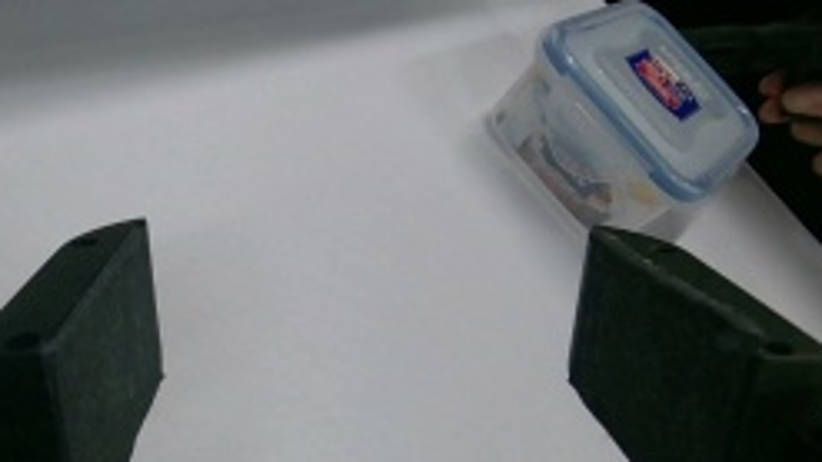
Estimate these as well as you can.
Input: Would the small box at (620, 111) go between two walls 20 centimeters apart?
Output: Yep.
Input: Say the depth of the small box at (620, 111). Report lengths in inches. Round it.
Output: Approximately 11 inches.
